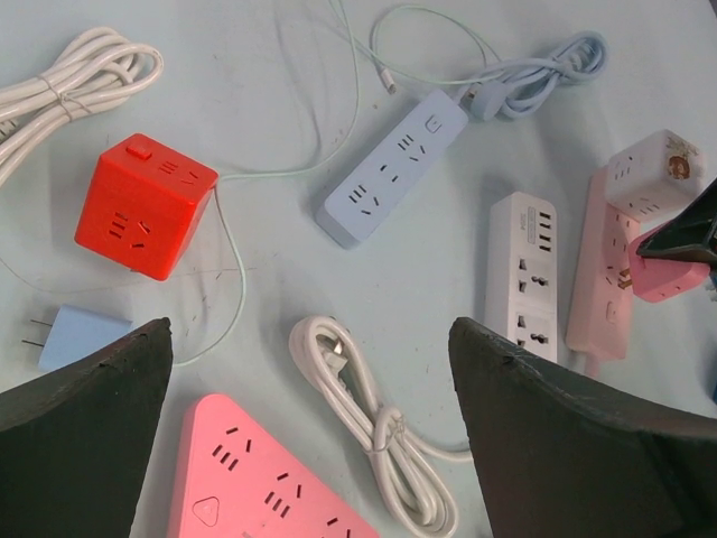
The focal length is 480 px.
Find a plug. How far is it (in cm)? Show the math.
Location: (662, 279)
Edge pixels: (629, 251), (686, 290)
Size in the image = √((686 − 629)² + (290 − 251)²) = 69 px
Physical size ≈ 5.9 cm
Distance = focal length × physical size / size in the image = 480 × 5.9 / 69 = 41.0 cm
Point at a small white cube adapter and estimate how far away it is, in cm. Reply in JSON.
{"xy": [655, 182], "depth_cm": 41.2}
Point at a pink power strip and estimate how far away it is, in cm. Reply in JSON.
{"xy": [247, 492], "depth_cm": 28.0}
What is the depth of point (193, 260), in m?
0.344
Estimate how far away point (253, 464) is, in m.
0.288
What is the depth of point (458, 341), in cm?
13.9
